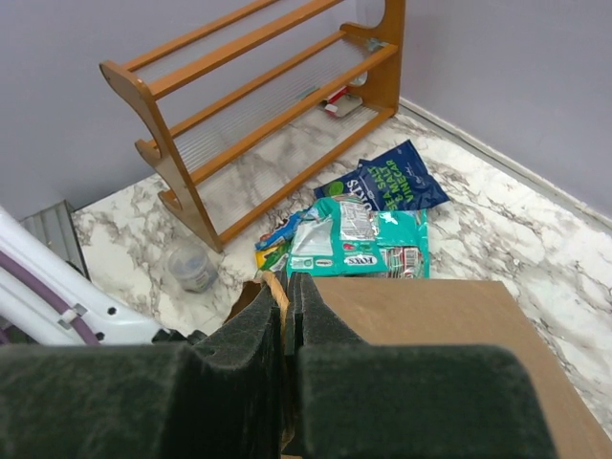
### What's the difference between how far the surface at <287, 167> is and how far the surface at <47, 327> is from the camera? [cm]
51.3 cm.

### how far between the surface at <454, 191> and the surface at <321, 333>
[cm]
63.2 cm.

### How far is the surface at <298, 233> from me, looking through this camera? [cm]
51.5 cm.

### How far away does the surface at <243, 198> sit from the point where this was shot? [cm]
70.8 cm.

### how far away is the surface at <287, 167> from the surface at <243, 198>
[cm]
11.1 cm.

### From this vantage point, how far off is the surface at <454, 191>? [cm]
65.6 cm.

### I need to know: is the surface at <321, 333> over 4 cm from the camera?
Yes.

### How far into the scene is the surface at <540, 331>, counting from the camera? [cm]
48.0 cm.

